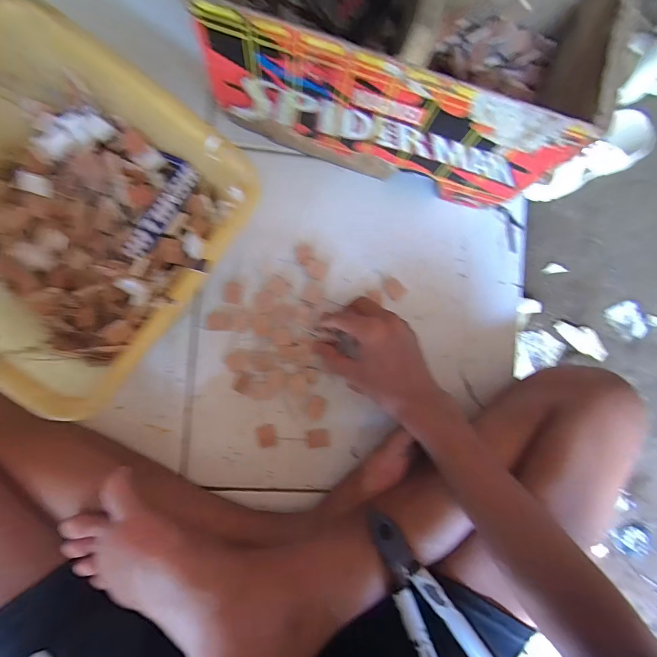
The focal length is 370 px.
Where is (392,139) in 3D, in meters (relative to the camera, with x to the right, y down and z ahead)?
(0.064, -0.189, 0.367)

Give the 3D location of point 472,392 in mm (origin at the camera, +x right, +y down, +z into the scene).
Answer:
(179, 79, 458)

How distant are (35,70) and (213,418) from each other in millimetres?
373

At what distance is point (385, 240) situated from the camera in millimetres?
461

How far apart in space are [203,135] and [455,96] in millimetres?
208

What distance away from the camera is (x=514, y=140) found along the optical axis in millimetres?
327

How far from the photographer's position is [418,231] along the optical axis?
465mm

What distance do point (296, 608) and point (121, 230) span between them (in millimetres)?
394

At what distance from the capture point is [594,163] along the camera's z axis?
552mm

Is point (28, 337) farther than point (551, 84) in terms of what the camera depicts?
No

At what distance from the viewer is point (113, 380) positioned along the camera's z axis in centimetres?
30.5

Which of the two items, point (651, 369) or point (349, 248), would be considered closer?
point (349, 248)

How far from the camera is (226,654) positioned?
0.959ft

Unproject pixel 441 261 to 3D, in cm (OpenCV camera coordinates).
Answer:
(14.2, -8.4, 46.3)

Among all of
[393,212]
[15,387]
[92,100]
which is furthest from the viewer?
[393,212]

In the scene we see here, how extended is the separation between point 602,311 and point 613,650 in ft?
1.673

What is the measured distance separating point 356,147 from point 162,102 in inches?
7.49

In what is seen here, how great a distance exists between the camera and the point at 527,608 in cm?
31.5

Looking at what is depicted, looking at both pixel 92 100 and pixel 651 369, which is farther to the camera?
pixel 651 369

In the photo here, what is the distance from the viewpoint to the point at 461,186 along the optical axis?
1.382 feet

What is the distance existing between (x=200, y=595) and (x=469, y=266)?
44.2 centimetres

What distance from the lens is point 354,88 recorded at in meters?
0.316

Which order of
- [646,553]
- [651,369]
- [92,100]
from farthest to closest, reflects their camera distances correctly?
1. [651,369]
2. [646,553]
3. [92,100]
